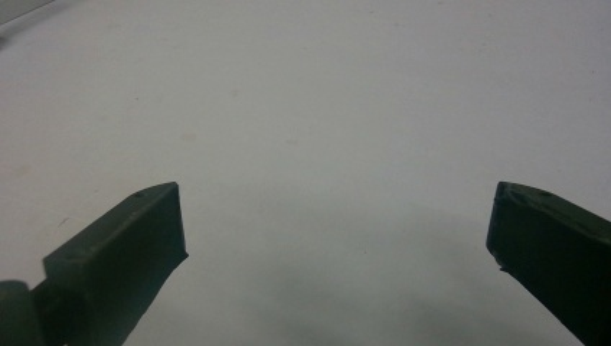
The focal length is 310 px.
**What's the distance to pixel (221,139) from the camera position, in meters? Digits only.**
0.173

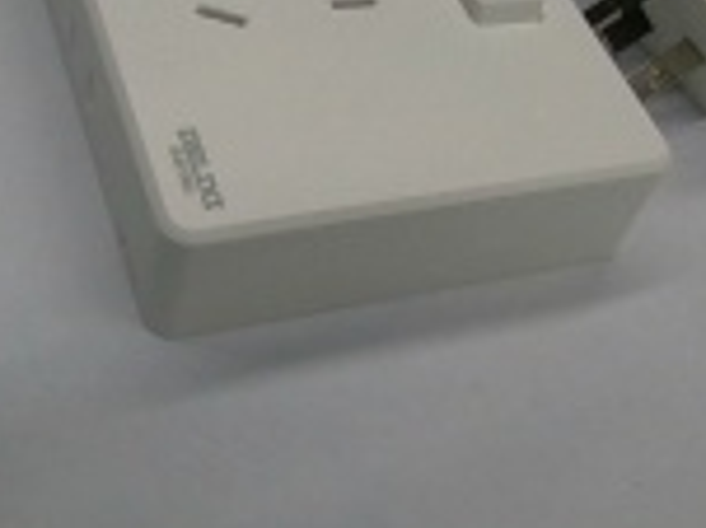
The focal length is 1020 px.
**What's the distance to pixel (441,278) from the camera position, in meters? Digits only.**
0.167

